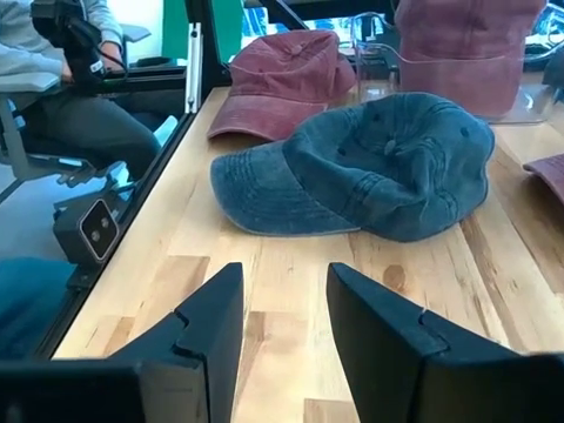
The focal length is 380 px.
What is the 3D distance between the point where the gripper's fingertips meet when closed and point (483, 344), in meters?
0.054

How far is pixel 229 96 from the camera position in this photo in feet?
1.740

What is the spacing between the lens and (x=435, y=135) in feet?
1.085

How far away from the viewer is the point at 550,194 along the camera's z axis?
380 mm

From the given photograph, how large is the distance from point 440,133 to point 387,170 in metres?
0.058

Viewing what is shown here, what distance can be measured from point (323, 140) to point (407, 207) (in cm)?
13.2

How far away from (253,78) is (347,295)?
0.469m

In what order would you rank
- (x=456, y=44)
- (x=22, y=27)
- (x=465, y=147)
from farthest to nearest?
(x=22, y=27)
(x=456, y=44)
(x=465, y=147)

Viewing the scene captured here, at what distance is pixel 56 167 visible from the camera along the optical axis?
4.277ft

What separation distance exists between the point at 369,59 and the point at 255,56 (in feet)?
0.537

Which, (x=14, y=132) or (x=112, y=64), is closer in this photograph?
(x=112, y=64)

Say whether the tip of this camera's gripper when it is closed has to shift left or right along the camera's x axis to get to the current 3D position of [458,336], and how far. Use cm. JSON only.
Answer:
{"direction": "right", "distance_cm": 2.8}

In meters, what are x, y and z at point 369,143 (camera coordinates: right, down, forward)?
(0.093, -0.073, 0.417)

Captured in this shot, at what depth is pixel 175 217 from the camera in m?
0.386

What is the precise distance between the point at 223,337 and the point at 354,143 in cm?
38.2

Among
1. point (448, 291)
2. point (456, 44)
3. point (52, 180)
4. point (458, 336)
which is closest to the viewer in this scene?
point (458, 336)

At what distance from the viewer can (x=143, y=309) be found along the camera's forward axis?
0.971 feet

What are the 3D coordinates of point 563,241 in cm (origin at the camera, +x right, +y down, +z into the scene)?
(23.3, 2.5, 33.1)

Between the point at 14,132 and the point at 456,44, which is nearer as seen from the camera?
the point at 456,44

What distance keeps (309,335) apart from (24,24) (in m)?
1.318

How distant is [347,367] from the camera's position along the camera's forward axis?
9.1 cm

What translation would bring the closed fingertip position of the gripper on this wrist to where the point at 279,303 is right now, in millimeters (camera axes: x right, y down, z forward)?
(-5, 53, 186)

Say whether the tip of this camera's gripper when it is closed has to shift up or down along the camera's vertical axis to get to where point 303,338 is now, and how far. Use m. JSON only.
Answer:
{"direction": "down", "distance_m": 0.071}

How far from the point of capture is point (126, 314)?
0.292 m

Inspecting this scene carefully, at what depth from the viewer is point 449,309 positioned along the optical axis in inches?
11.19

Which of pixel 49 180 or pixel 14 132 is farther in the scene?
pixel 49 180

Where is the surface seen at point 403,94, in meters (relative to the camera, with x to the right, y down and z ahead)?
(0.122, -0.118, 0.391)
